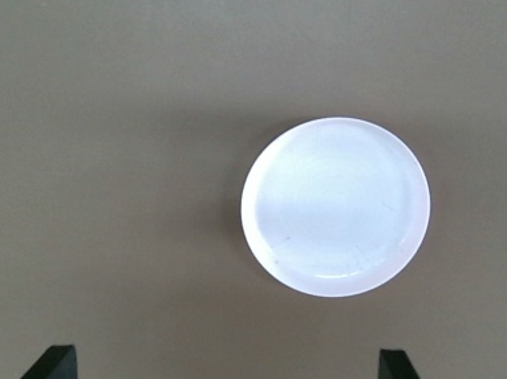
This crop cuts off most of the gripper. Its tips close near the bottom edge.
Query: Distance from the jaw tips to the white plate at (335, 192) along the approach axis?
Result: About 35.6 centimeters along the axis.
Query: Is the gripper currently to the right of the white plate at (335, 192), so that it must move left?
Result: No.
